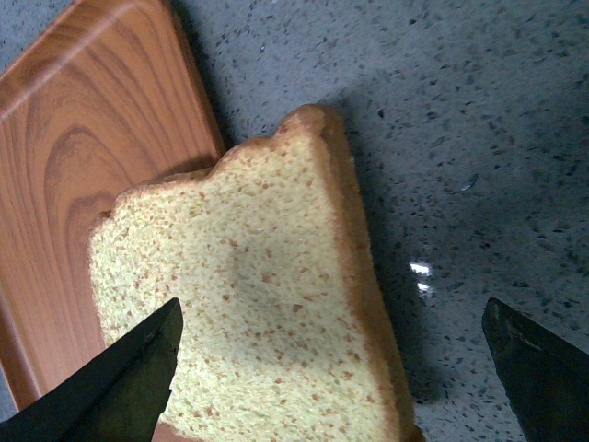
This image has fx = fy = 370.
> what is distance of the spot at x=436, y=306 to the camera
About 126 mm
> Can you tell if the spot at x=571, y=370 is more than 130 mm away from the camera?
No
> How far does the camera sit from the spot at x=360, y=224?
About 106 mm
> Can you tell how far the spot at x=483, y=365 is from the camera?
About 122 mm
